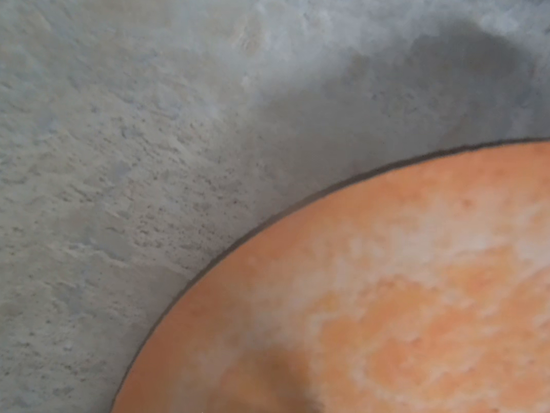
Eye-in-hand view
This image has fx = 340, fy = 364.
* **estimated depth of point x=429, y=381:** 0.105 m.
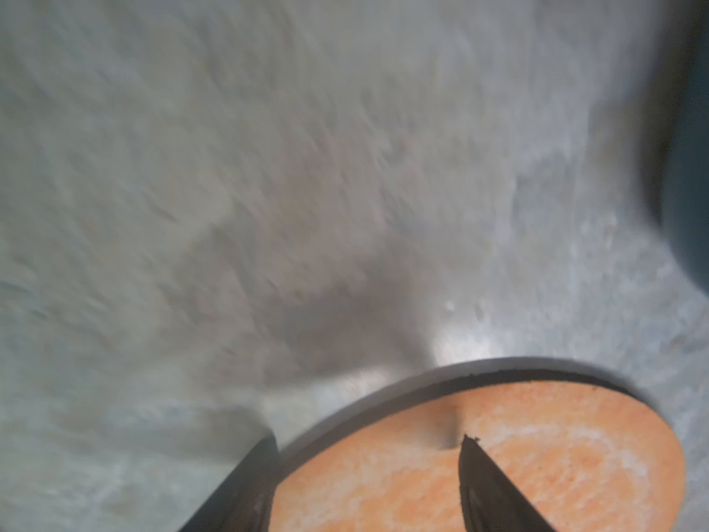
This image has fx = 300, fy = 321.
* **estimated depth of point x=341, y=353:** 0.083 m.
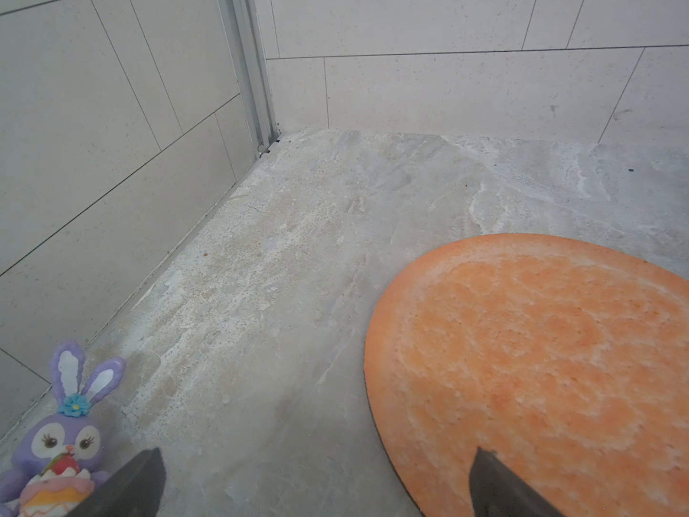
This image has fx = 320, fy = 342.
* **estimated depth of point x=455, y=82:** 0.381 m.
